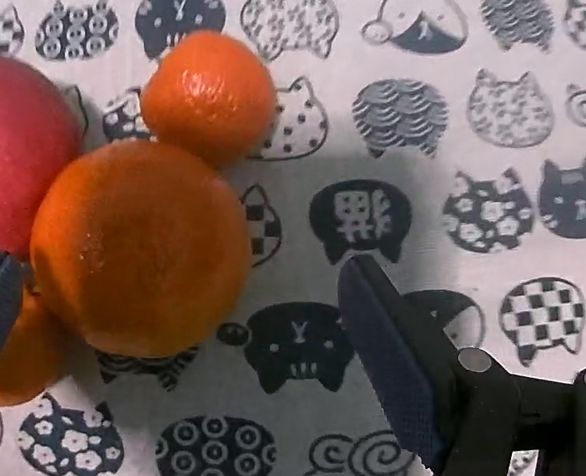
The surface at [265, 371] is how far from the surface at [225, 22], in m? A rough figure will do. 0.14
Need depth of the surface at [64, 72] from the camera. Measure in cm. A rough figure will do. 18
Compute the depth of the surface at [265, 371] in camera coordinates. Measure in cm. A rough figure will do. 17
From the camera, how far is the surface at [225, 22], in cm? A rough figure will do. 19
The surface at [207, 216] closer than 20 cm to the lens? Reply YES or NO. YES
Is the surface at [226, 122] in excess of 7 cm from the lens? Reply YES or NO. YES
